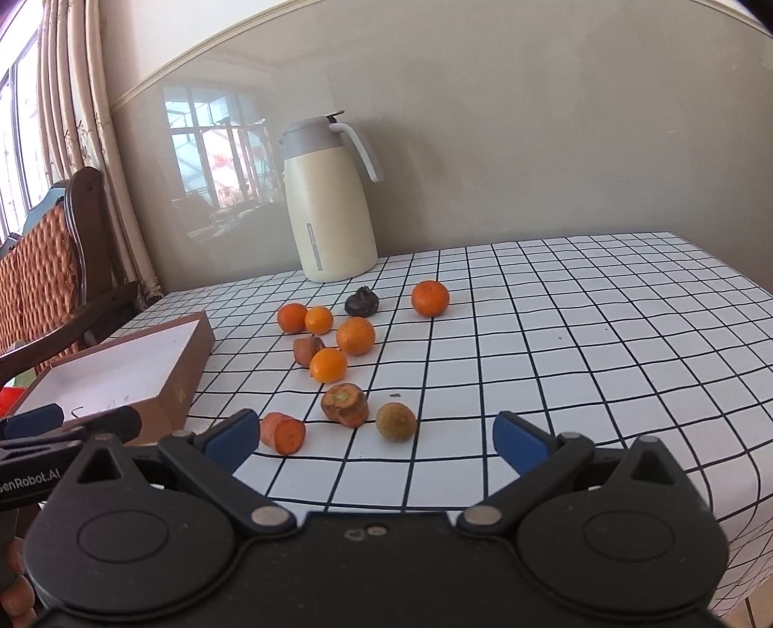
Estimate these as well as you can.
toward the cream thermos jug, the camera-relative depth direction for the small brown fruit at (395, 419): farther
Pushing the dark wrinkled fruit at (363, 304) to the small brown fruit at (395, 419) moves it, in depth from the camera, closer
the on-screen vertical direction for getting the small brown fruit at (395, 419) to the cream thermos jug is up
